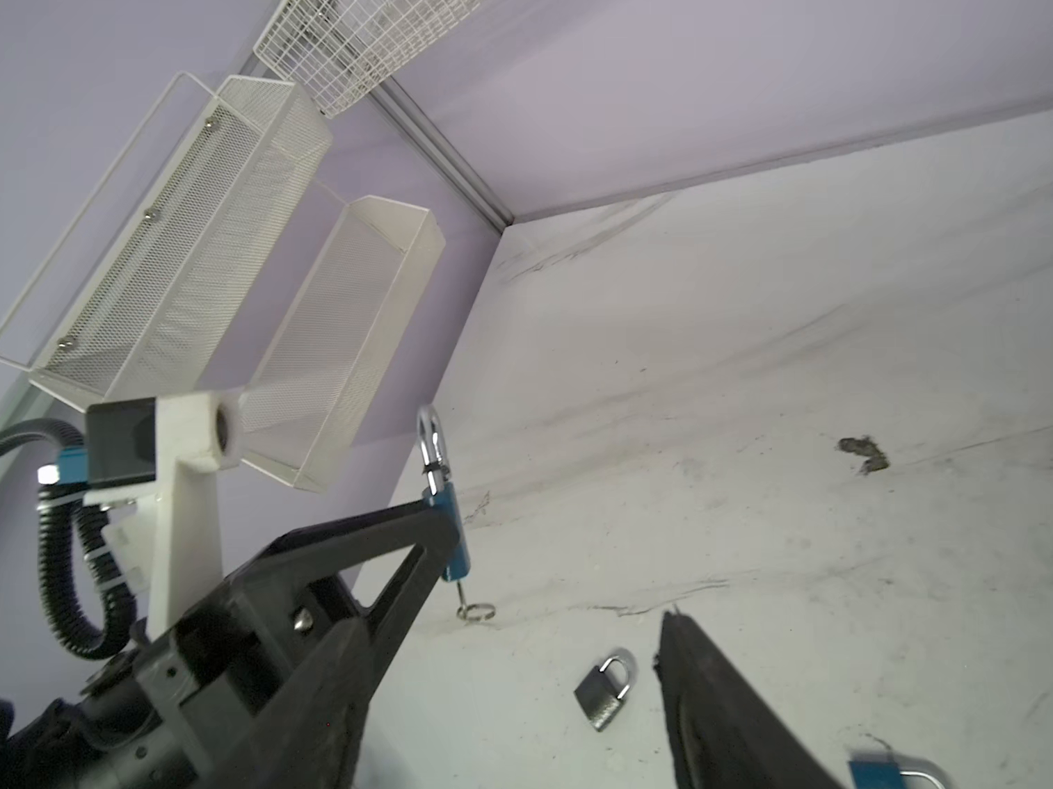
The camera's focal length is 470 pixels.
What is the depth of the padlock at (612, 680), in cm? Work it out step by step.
True size ~ 5.1 cm
Edges: (585, 714), (629, 661)
Size in the image = sqrt((629 - 585)**2 + (714 - 661)**2) = 69 px
Distance = focal length * true size / size in the image = 470 * 5.1 / 69 = 34.7 cm
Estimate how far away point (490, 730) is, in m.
0.424
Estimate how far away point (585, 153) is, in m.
0.620
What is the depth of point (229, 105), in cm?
49.7
